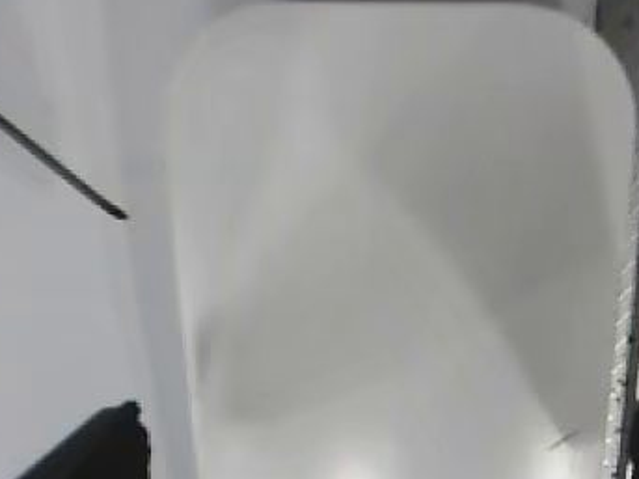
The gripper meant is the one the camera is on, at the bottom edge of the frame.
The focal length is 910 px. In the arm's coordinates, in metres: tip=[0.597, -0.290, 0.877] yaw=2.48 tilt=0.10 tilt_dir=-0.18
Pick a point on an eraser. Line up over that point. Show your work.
Eraser: pixel (401, 362)
Going straight down, the gripper lands at: (393, 373)
Offset right in the image ≈ 0.001 m
Offset up in the image ≈ 0.002 m
Image right, in the arm's axes = (cos(yaw), sin(yaw)) = (cos(2.48), sin(2.48)) = (-0.789, 0.614)
Image up, in the arm's axes = (-sin(yaw), cos(yaw)) = (-0.614, -0.789)
Move = offset right * image right + offset up * image up = 0.001 * (-0.789, 0.614) + 0.002 * (-0.614, -0.789) = (-0.002, -0.001) m
Target = tip + move = (0.597, -0.290) + (-0.002, -0.001) = (0.595, -0.291) m
Length of the move = sqrt((-0.002)^2 + (-0.001)^2) = 0.002 m
Lined up before the move (within 0.02 m)? 0.002 < 0.02, so yes
